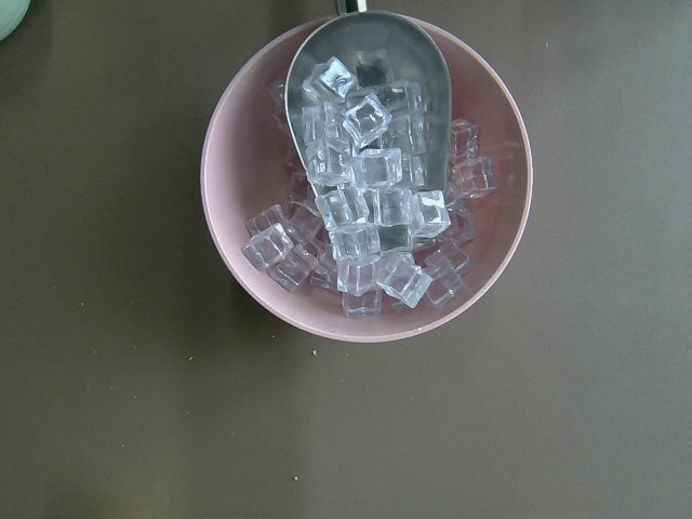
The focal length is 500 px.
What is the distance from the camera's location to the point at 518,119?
0.299 metres

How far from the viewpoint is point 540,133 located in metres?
0.395

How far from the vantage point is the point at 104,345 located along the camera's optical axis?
15.61 inches

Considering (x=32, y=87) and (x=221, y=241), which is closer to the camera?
(x=221, y=241)

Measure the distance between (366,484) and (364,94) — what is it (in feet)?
0.953

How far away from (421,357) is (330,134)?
189mm

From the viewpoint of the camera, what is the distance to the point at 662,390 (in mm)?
389

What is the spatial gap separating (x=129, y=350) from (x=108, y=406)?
47 mm

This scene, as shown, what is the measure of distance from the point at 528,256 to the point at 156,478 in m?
0.341

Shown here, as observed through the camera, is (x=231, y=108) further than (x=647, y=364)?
No

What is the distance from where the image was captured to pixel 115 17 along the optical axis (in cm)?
40.2

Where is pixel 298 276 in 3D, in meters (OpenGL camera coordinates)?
(-0.033, -0.012, -0.338)

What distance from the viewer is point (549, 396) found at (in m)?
0.390

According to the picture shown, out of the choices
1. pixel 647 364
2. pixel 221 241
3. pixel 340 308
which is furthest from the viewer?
pixel 647 364

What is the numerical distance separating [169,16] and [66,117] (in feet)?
0.379

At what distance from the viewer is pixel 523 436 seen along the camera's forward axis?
39.0 centimetres

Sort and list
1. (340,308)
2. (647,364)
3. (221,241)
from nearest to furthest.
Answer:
(221,241)
(340,308)
(647,364)

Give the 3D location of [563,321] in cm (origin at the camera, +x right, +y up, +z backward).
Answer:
(16.9, -5.0, -39.1)

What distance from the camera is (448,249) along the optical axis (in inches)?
13.10

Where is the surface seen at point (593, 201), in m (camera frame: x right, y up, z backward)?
(0.193, 0.044, -0.393)

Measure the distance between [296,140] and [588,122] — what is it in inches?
9.49

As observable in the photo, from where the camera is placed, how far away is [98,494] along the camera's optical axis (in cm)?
39.5

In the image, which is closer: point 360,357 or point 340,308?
point 340,308
